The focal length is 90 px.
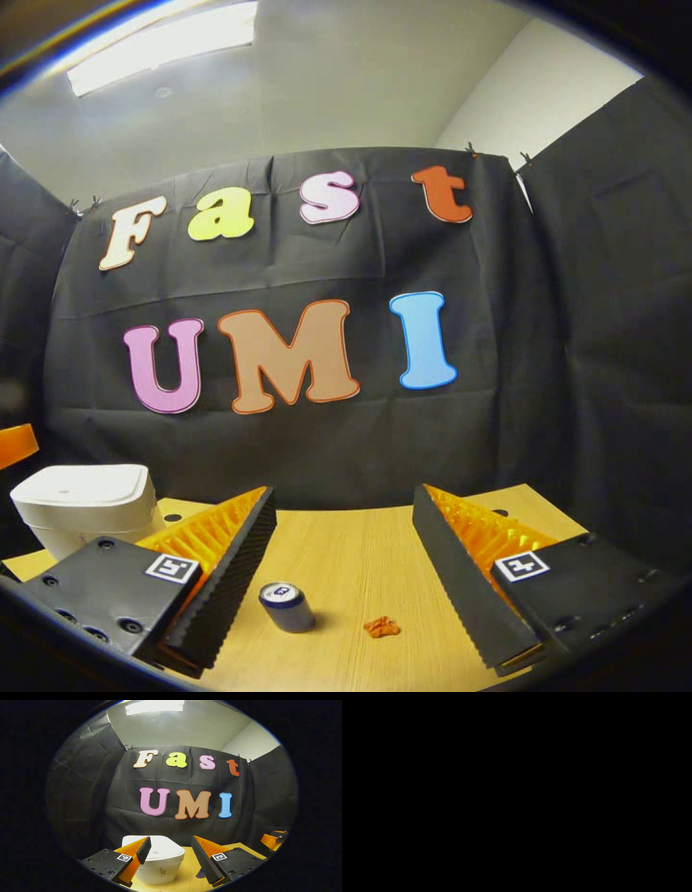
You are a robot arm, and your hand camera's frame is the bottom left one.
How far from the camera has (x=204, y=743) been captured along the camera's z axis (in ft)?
4.812

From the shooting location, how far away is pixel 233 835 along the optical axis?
63.9cm

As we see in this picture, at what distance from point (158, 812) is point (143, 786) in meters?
0.307

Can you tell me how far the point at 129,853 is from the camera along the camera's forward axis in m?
0.080

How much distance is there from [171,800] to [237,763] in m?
1.029

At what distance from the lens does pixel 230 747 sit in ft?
3.896

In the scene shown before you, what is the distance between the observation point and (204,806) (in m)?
0.718

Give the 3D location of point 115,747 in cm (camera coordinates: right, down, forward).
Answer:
(-61.9, -61.6, 63.2)

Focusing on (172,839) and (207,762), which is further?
(207,762)

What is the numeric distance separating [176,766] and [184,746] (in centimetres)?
37.4

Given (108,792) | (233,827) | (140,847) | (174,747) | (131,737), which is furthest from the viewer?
(131,737)

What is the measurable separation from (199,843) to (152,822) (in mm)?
677

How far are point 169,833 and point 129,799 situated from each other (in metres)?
0.528

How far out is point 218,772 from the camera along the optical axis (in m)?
0.768

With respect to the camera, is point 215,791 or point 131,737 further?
point 131,737

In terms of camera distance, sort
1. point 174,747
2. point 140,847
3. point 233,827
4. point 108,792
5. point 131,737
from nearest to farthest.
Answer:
point 140,847
point 233,827
point 108,792
point 174,747
point 131,737

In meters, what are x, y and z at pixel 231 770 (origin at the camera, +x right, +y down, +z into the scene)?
(0.705, -0.351, 0.759)

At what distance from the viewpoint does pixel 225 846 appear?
0.559 metres

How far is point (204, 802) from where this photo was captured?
720 millimetres

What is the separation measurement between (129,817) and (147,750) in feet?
3.035

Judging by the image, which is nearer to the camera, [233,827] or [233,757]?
[233,827]

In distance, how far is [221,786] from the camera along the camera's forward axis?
2.430 ft

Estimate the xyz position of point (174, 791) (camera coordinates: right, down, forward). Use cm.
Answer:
(2.9, -5.4, 75.3)
